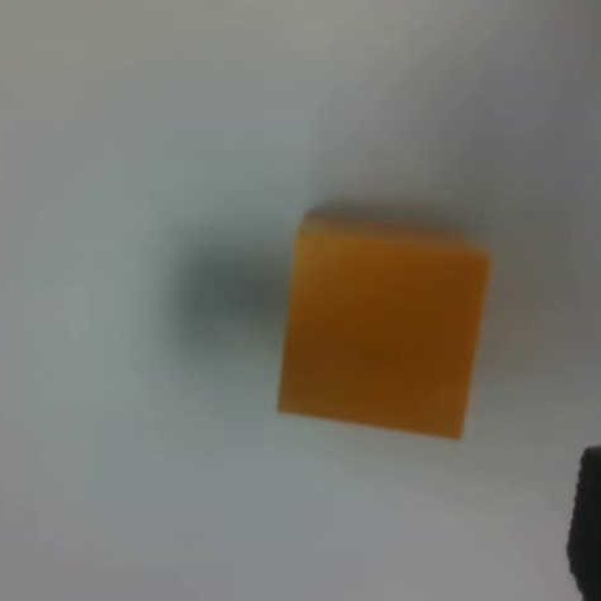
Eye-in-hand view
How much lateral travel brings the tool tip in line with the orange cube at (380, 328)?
right 0.031 m
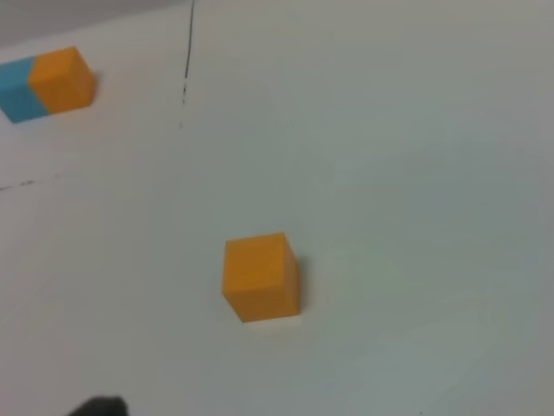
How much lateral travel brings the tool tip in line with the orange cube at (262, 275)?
left 0.036 m
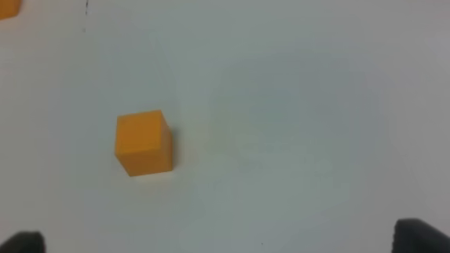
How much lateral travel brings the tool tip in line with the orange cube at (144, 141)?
left 0.036 m
